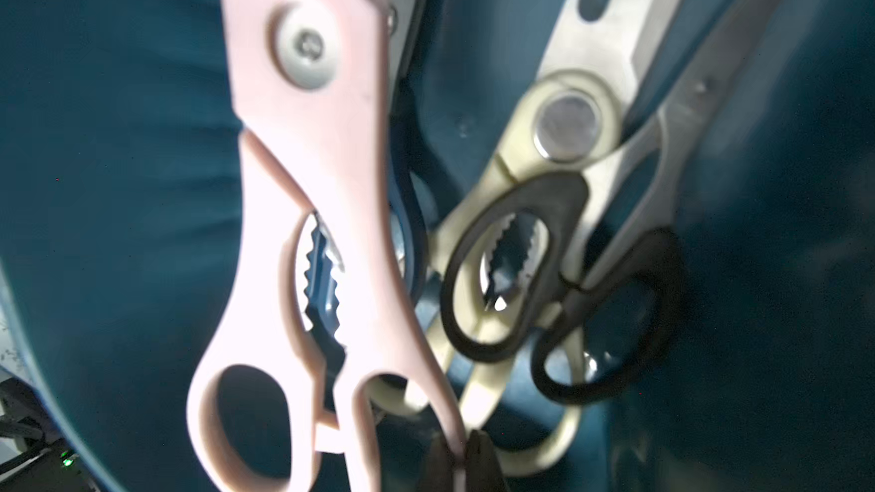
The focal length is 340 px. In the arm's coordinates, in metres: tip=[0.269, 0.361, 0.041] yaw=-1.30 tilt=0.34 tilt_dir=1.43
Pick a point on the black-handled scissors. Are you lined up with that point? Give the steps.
Black-handled scissors: pixel (566, 197)
Spot straight below the gripper: (466, 451)
Gap right in the picture: about 0.019 m
Gap up in the picture: about 0.066 m
Picture right, in the arm's axes = (cos(yaw), sin(yaw)) = (cos(-1.30), sin(-1.30)) = (0.267, -0.964)
Picture up, in the arm's axes = (-sin(yaw), cos(yaw)) = (0.964, 0.267)
Move = gap right * picture right + gap up * picture up = 0.019 * (0.267, -0.964) + 0.066 * (0.964, 0.267) = (0.069, -0.001) m
New position = tip + move = (0.269, 0.361) + (0.069, -0.001) = (0.338, 0.360) m
Length of the move = sqrt(0.069^2 + (-0.001)^2) = 0.069 m
Lined up (within 0.02 m)? 0.069 >= 0.02, so no
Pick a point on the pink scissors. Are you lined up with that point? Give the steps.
Pink scissors: pixel (304, 19)
Spot straight below the gripper: (466, 451)
Gap right in the picture: about -0.024 m
Gap up in the picture: about 0.096 m
Picture right, in the arm's axes = (cos(yaw), sin(yaw)) = (cos(-1.30), sin(-1.30)) = (0.267, -0.964)
Picture up, in the arm's axes = (-sin(yaw), cos(yaw)) = (0.964, 0.267)
Move = gap right * picture right + gap up * picture up = -0.024 * (0.267, -0.964) + 0.096 * (0.964, 0.267) = (0.086, 0.049) m
New position = tip + move = (0.269, 0.361) + (0.086, 0.049) = (0.355, 0.410) m
Length of the move = sqrt(0.086^2 + 0.049^2) = 0.099 m
Lined up (within 0.02 m)? 0.099 >= 0.02, so no
